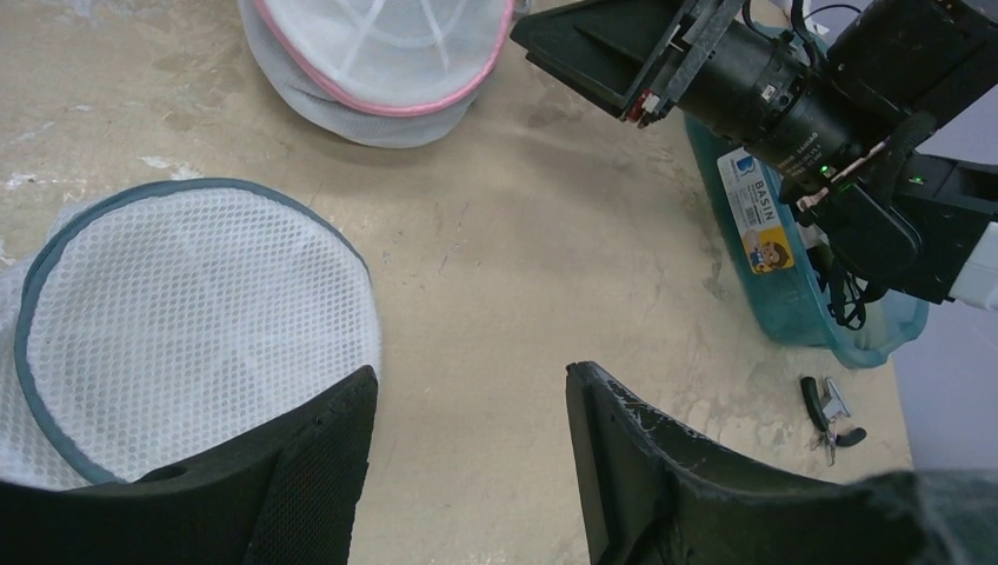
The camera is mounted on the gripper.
<question>Check whether the paper label sits less than 350 mm away from the jaw tips. Yes or no?</question>
<answer>No</answer>
